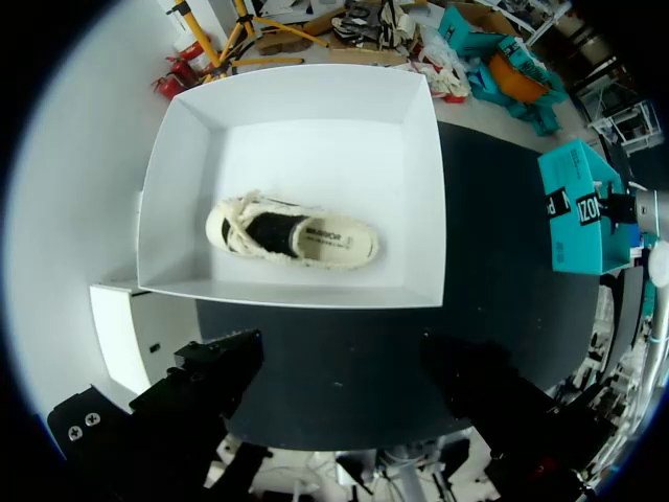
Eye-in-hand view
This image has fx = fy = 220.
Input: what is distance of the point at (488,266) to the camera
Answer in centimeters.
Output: Measured from the camera, the point at (488,266) is 34.8 centimeters away.
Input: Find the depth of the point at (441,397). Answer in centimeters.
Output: The z-distance from the camera to the point at (441,397) is 34.9 centimeters.
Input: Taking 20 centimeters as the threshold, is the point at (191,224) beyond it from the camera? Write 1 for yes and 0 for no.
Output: 1
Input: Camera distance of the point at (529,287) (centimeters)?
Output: Looking through the camera, the point at (529,287) is about 35.0 centimeters away.
